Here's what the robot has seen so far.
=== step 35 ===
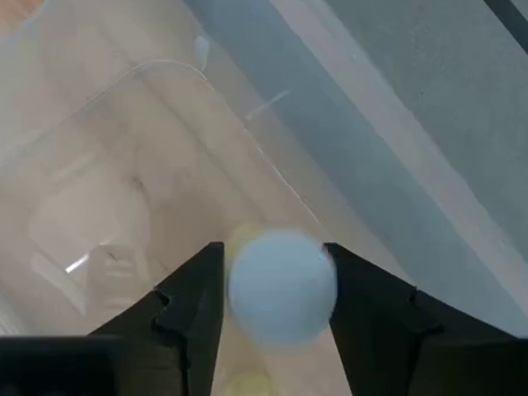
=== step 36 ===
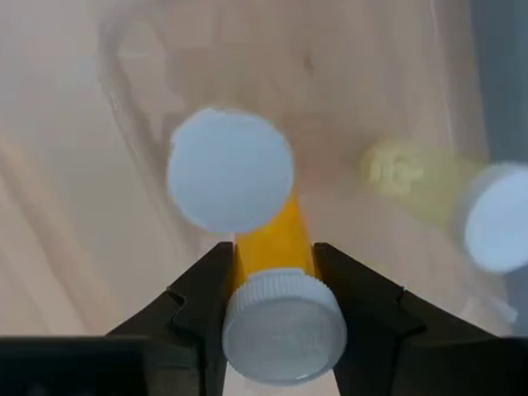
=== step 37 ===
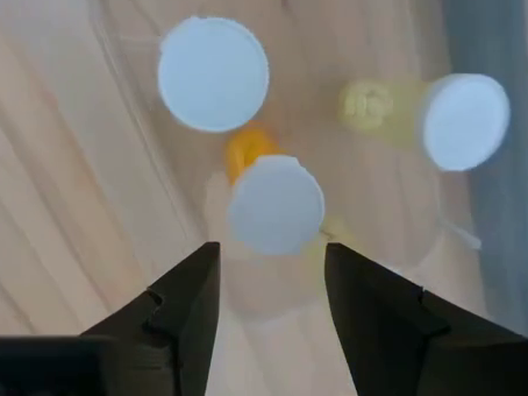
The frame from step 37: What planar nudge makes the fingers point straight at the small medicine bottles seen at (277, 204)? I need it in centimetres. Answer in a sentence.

For a straight-on approach to the small medicine bottles seen at (277, 204), shift the end effector 0.1 centimetres left and 1.6 centimetres up.

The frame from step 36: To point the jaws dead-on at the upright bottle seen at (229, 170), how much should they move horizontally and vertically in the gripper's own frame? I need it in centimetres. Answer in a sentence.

Aiming the tool tip at the upright bottle seen at (229, 170) without moving forward requires 1.3 centimetres left and 3.2 centimetres up.

